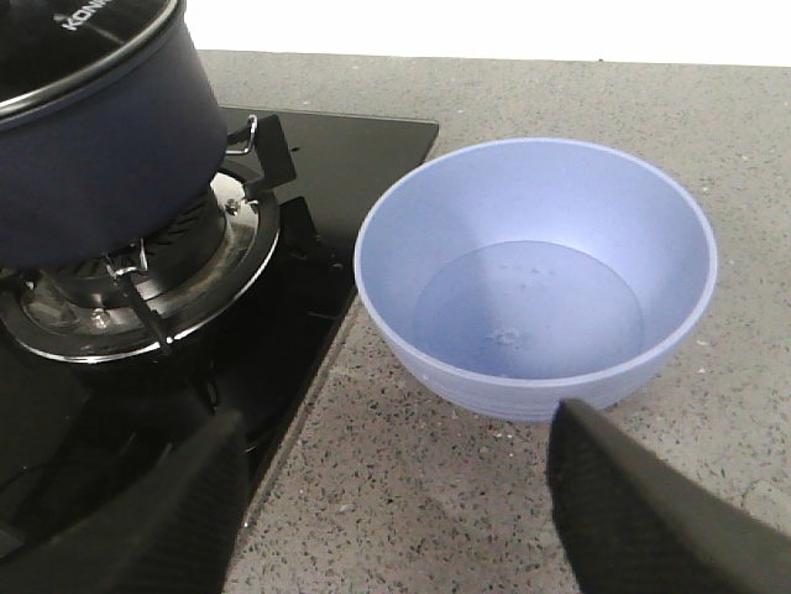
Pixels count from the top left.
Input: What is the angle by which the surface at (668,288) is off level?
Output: 67°.
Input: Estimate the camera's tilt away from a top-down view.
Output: 42°.
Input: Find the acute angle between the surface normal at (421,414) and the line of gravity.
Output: 0°.
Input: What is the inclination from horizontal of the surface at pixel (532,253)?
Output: 46°.
